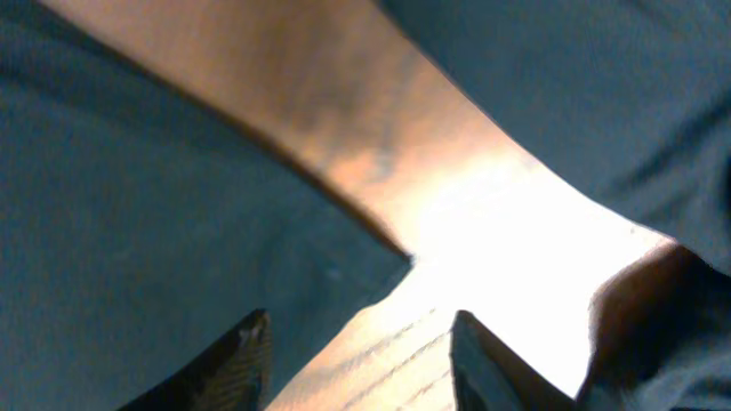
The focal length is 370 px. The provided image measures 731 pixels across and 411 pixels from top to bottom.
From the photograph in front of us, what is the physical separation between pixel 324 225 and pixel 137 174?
0.300ft

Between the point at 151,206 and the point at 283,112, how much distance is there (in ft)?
0.267

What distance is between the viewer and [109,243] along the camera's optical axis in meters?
0.186

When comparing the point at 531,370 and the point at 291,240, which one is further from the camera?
the point at 291,240

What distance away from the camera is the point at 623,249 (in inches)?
6.02

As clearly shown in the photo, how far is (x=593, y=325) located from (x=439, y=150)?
4.18 inches

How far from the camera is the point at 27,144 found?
0.573 feet

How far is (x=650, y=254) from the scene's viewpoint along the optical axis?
0.500 feet

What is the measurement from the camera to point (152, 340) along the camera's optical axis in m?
0.201

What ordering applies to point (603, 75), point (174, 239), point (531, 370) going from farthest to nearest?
point (174, 239)
point (603, 75)
point (531, 370)

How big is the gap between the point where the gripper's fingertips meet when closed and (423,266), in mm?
77

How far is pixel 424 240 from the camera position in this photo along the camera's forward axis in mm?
163

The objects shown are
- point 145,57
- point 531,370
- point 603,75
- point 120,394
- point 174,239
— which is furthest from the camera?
point 120,394

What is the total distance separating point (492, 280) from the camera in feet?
0.539

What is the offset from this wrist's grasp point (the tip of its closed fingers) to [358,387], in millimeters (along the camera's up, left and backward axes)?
(-61, 2, -97)

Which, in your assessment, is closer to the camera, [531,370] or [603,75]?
[531,370]

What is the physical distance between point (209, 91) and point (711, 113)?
0.634ft

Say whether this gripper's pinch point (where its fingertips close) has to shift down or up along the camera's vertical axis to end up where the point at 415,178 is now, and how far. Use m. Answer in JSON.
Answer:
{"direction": "up", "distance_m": 0.045}

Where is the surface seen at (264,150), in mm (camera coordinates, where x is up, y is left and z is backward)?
(23, 42, -160)

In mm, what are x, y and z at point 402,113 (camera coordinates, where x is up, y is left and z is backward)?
(36, -16, -148)

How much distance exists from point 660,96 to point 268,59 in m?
0.149

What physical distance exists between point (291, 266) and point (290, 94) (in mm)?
78

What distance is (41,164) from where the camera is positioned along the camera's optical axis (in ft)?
0.581

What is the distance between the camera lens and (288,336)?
0.188 metres

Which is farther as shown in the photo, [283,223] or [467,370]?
[283,223]

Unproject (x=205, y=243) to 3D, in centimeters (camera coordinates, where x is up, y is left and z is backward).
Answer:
(-1.9, 7.6, -17.8)

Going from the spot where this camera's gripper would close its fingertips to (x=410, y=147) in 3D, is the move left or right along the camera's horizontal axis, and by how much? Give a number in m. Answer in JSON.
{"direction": "right", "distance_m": 0.020}
